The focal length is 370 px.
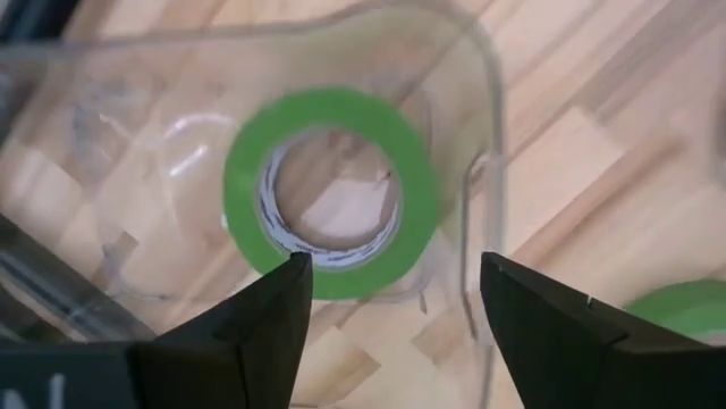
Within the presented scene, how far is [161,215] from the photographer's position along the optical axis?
0.245 m

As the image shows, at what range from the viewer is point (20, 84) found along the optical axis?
0.741 ft

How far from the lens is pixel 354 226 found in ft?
0.756

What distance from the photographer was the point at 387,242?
0.682 feet

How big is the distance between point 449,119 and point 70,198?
0.838ft

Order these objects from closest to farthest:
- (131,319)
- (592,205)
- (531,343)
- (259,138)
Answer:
(531,343) → (259,138) → (592,205) → (131,319)

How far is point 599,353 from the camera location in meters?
0.060

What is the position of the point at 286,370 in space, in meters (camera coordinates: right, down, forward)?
(-0.018, 0.037, 0.082)

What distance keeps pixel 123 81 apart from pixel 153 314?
0.529ft

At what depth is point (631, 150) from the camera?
0.207 meters

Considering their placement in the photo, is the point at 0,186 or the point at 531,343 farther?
the point at 0,186

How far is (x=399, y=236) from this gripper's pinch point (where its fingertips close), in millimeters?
95

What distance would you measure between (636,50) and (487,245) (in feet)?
0.435

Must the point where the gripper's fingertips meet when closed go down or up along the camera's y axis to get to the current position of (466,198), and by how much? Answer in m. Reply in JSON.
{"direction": "up", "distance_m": 0.025}

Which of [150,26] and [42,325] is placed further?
[42,325]

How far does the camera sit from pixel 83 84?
22.5 centimetres

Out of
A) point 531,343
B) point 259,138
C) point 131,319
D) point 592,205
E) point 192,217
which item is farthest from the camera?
point 131,319

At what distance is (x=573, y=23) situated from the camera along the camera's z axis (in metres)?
0.193

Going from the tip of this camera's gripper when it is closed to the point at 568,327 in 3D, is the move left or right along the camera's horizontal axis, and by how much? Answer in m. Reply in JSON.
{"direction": "right", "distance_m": 0.027}

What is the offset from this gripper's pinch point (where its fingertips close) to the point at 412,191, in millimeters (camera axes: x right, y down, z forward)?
(15, -28, 87)

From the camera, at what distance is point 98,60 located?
0.221m

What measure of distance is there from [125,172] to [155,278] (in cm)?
7.7

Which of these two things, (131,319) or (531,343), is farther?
(131,319)

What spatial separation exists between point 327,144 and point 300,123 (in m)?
0.030

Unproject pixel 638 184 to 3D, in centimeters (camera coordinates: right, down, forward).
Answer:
(15.8, -1.4, 21.2)

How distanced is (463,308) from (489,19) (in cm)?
17.4

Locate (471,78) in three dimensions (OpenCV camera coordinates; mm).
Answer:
(59, -72, 205)
